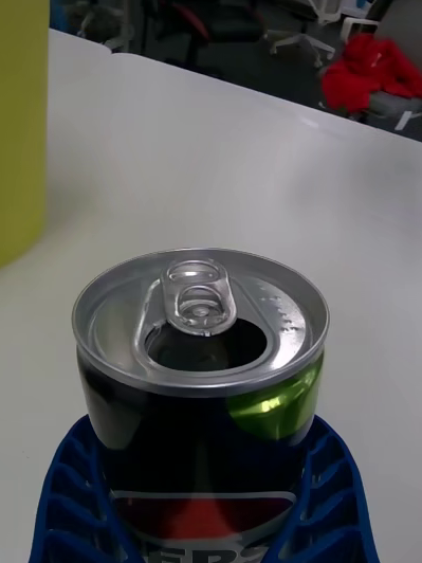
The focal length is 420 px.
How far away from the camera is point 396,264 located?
1.357 ft

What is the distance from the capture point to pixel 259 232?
40.9 centimetres

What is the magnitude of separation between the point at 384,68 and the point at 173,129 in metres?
2.046

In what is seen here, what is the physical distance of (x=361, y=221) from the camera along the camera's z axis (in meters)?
0.458

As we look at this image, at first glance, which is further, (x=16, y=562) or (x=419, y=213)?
(x=419, y=213)

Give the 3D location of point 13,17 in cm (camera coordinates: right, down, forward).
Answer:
(-10.3, -13.8, 21.3)

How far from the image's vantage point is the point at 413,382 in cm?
31.0

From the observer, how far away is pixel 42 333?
280 millimetres

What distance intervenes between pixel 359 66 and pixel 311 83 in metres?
1.231

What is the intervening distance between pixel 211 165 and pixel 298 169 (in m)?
0.114

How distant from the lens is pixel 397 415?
0.287 m

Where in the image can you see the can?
[203, 404]

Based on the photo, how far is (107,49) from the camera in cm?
70.3

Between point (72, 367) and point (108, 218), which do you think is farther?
point (108, 218)

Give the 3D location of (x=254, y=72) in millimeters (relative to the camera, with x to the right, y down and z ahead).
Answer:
(341, -1648, 3254)

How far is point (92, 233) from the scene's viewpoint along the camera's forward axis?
1.186 feet

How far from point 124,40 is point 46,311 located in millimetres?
3159

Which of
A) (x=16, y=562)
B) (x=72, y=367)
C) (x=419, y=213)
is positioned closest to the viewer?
(x=16, y=562)
